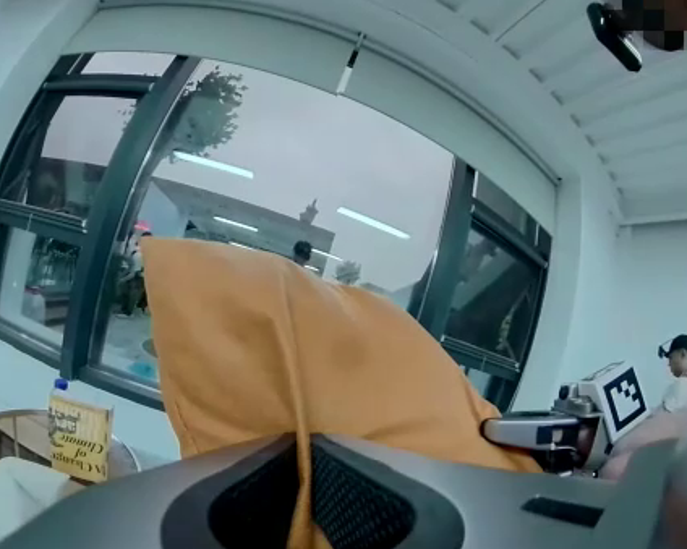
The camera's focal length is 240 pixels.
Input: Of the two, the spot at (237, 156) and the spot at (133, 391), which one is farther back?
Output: spot at (237, 156)
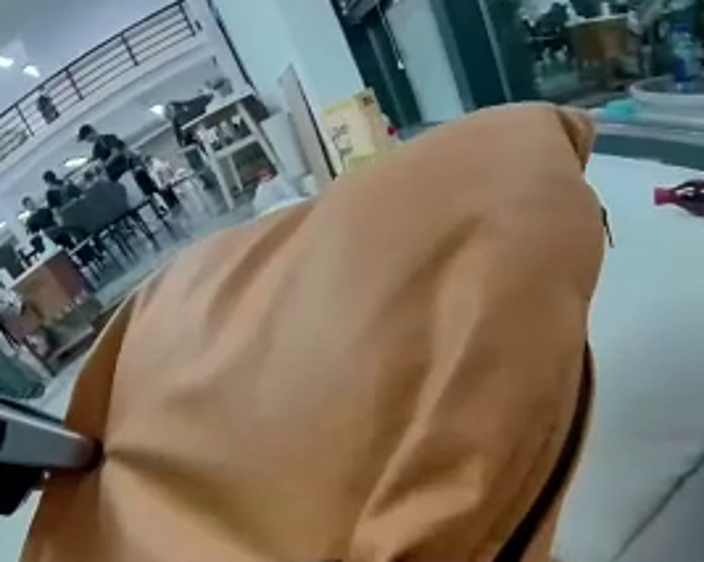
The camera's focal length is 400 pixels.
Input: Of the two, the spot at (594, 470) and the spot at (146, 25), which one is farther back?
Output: spot at (146, 25)
